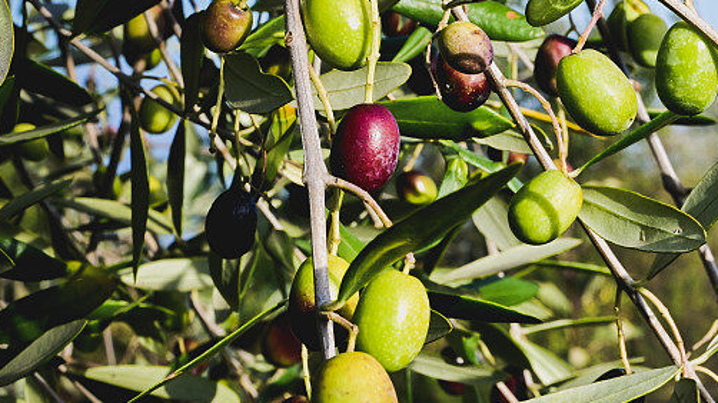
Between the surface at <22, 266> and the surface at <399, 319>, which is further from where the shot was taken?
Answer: The surface at <22, 266>
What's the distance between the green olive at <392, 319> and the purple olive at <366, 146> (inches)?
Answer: 1.9 inches
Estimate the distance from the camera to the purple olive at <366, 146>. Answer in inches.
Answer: 11.8 inches
